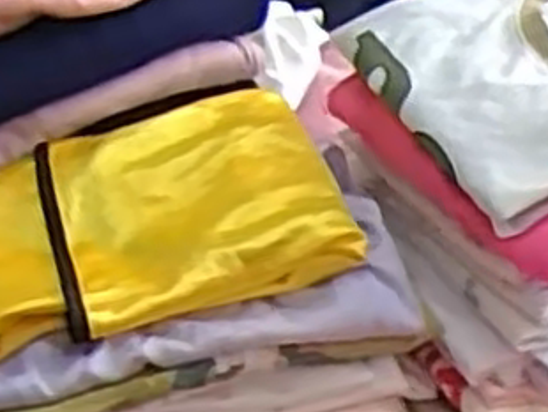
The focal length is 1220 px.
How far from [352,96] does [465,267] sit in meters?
0.132

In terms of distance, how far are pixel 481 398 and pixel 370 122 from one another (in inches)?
7.21

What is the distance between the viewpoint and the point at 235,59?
910 millimetres

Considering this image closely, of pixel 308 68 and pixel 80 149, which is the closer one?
pixel 80 149

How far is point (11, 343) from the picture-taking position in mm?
662

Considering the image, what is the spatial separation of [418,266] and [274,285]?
117mm

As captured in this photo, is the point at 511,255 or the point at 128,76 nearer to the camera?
the point at 511,255

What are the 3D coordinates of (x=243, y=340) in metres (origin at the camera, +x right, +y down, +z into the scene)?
(-0.017, 0.073, 0.663)

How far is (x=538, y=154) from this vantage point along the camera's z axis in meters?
0.669

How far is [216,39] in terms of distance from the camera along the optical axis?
89.6cm

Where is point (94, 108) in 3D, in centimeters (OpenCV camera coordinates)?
(-12.4, -6.7, 84.5)

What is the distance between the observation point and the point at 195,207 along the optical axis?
72.1 centimetres

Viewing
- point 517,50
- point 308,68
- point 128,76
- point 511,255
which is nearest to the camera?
point 511,255

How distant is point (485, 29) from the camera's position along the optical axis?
30.13 inches

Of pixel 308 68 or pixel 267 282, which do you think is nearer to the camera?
pixel 267 282

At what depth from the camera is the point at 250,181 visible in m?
0.724

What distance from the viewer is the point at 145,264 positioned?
2.245ft

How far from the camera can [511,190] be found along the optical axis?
65.8cm

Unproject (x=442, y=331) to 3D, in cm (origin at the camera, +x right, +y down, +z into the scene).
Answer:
(9.9, 7.3, 70.9)

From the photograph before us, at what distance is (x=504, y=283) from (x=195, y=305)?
176 mm

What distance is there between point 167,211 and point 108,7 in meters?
0.186

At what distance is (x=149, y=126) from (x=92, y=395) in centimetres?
19.4

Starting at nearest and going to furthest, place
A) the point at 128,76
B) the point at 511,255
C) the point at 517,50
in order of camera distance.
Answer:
the point at 511,255 < the point at 517,50 < the point at 128,76
